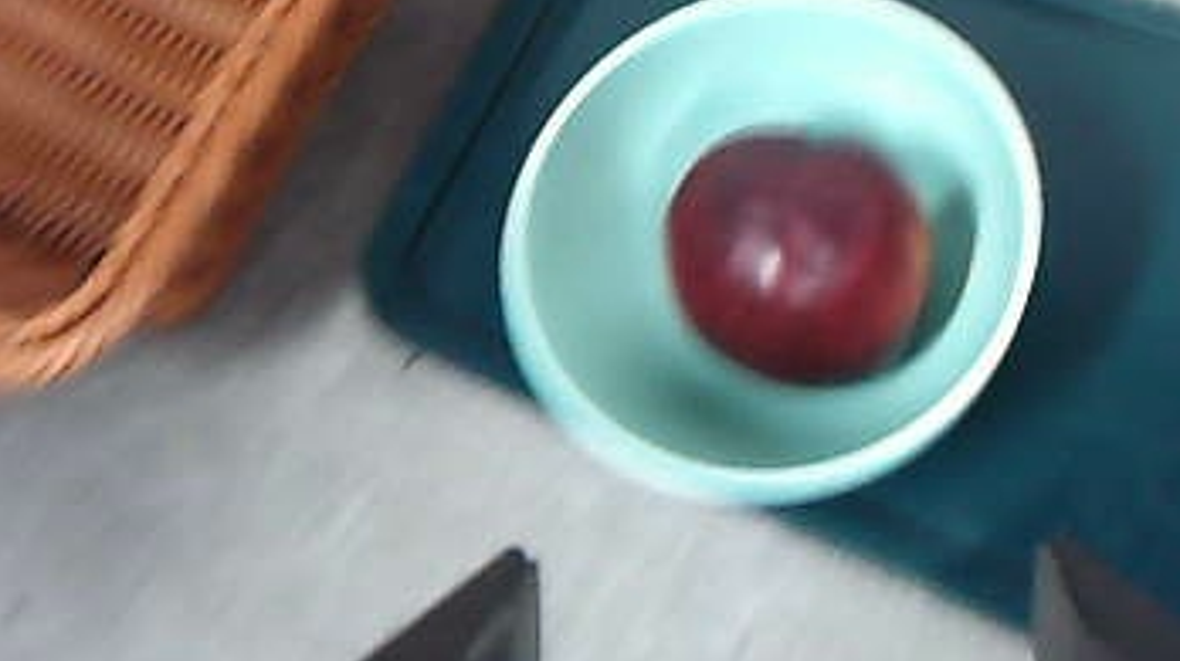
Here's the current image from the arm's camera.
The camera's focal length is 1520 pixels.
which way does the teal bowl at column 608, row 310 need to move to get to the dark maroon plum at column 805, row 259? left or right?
right
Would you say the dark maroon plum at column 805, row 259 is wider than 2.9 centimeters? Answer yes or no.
yes
